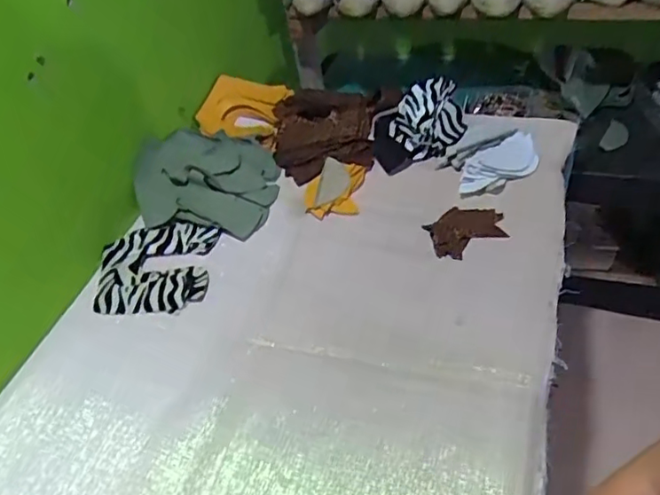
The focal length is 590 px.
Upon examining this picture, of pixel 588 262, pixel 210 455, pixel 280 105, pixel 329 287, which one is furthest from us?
pixel 588 262

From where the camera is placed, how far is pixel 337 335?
69.5 cm

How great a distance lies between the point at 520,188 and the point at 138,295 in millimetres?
554

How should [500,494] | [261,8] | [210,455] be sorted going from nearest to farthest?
[500,494]
[210,455]
[261,8]

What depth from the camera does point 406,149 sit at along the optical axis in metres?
0.895

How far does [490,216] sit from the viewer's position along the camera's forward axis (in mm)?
813

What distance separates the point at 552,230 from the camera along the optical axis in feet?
2.543

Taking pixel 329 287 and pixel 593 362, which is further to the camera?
pixel 593 362

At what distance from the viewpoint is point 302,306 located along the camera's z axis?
0.727 m

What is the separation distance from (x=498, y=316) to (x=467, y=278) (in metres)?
0.063

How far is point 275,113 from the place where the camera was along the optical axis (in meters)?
0.963

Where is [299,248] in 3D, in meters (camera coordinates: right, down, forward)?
(-0.041, 0.002, 0.799)

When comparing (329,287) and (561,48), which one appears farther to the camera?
(561,48)

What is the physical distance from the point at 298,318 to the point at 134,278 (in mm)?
238

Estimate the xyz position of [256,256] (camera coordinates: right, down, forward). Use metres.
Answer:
(-0.099, 0.013, 0.804)

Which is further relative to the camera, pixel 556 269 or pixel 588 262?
pixel 588 262

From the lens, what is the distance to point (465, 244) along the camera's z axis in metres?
0.785

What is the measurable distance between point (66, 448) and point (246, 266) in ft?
0.964

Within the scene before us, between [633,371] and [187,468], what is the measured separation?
1.178 metres

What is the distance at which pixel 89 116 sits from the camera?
2.669 ft

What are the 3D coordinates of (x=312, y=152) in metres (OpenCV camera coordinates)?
(-0.026, -0.148, 0.910)

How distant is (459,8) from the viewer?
3.150 ft

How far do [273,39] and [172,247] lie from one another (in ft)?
1.978
